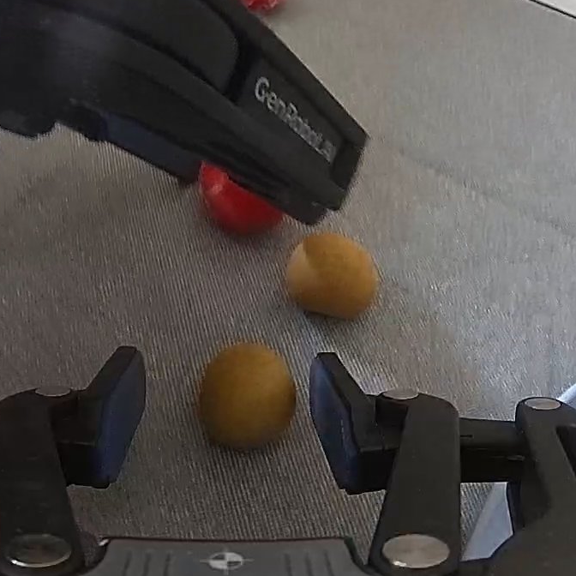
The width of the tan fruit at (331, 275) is 2.9 cm.
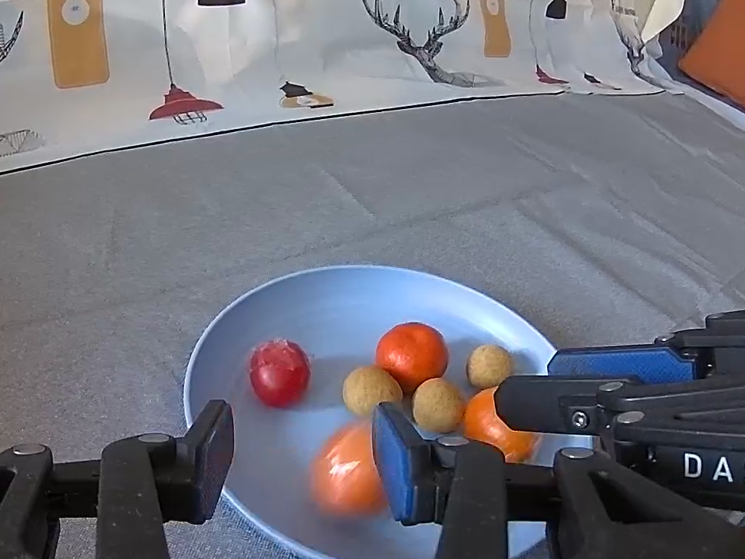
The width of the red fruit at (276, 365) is 2.9 cm.
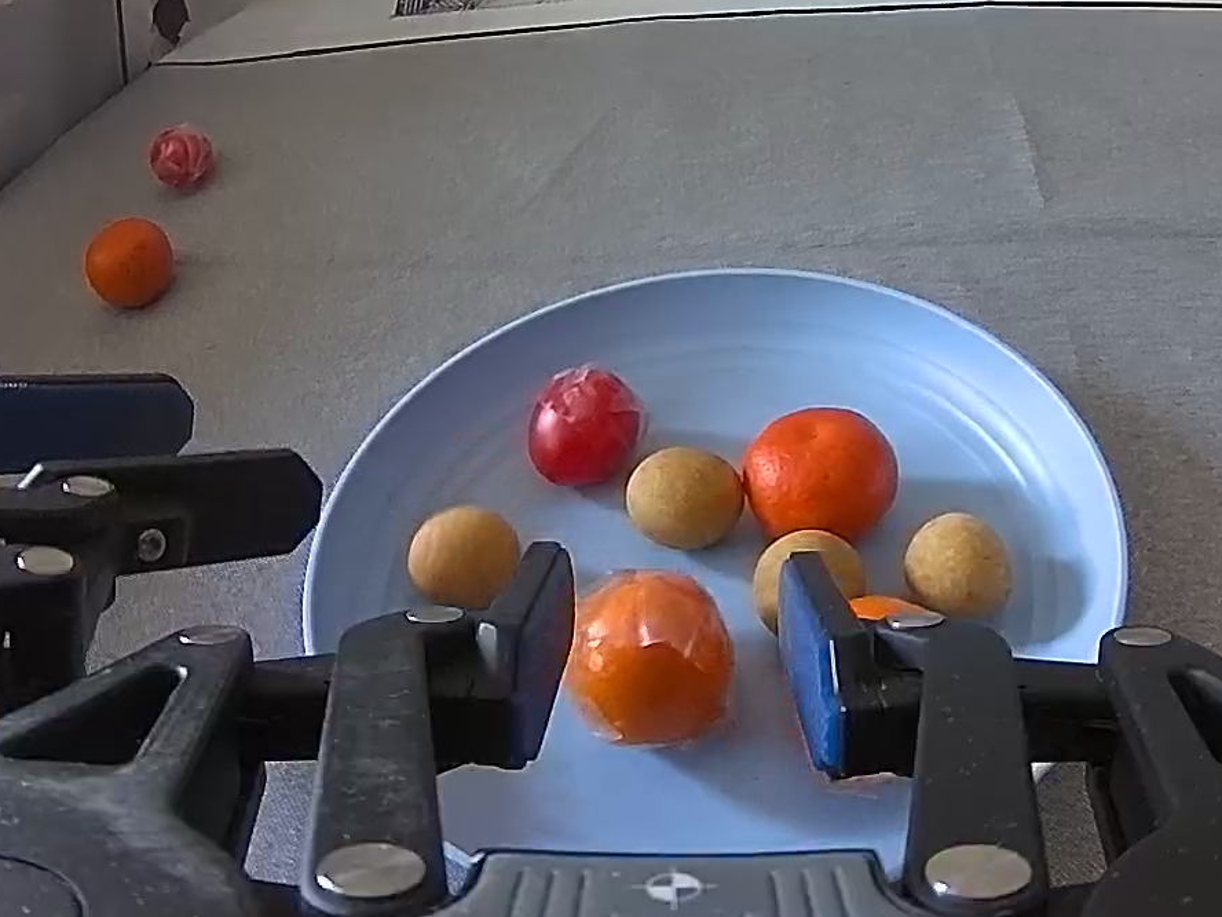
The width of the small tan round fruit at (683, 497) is 2.9 cm.
